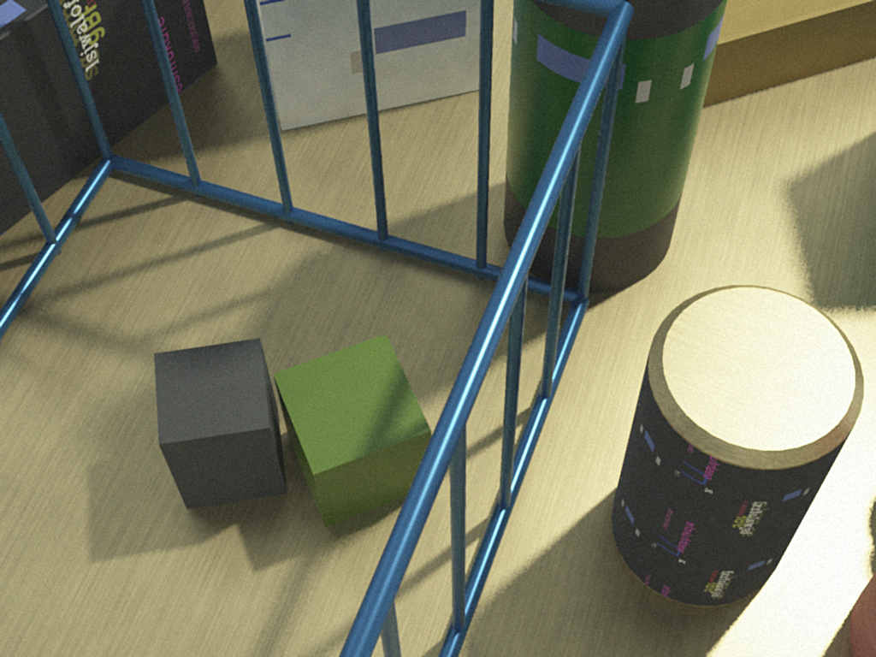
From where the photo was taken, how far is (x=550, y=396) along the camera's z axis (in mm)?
513

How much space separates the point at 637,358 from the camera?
0.53m

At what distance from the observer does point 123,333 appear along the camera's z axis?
542 millimetres

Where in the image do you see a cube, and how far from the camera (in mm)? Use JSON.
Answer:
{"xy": [353, 428], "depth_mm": 463}

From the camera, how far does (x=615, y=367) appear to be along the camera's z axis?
529 mm

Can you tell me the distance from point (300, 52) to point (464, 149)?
0.292 feet

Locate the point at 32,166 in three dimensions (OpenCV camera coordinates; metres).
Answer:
(-0.181, -0.072, 0.562)

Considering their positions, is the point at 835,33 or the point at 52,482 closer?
the point at 52,482

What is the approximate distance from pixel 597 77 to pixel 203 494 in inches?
8.82

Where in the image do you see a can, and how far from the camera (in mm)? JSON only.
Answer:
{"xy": [731, 440], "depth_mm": 372}

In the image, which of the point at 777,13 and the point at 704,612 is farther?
the point at 777,13

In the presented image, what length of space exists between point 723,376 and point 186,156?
0.28m

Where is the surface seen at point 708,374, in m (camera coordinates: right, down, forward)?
(0.082, 0.014, 0.385)

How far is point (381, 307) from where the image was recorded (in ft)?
1.79

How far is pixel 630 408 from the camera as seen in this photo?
0.52m

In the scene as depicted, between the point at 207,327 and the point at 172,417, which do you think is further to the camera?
the point at 207,327

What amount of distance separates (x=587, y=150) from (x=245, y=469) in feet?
0.58

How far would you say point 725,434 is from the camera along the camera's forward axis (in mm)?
374

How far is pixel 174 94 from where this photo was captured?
0.53m
